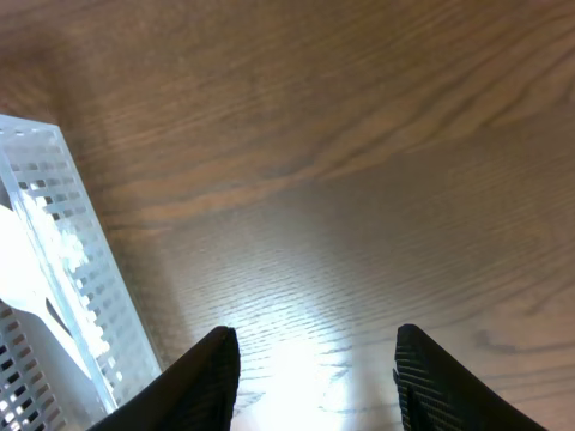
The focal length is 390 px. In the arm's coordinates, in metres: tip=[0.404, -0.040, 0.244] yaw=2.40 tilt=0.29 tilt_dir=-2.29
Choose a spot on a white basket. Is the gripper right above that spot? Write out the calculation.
White basket: at (11, 384)
Where the gripper would land: (313, 214)
Error right in the image ≈ -0.263 m
Error up in the image ≈ -0.148 m
Image right, in the arm's axes = (cos(yaw), sin(yaw)) = (cos(2.40), sin(2.40)) = (-0.737, 0.675)
Image up, in the arm's axes = (-sin(yaw), cos(yaw)) = (-0.675, -0.737)
Move = error right × image right + error up × image up = -0.263 × (-0.737, 0.675) + (-0.148) × (-0.675, -0.737) = (0.294, -0.068) m
Goal = tip + move = (0.404, -0.040) + (0.294, -0.068) = (0.698, -0.108) m
Length of the move = √(0.294² + (-0.068)²) = 0.302 m
Lined up (within 0.02 m)? 0.302 ≥ 0.02, so no
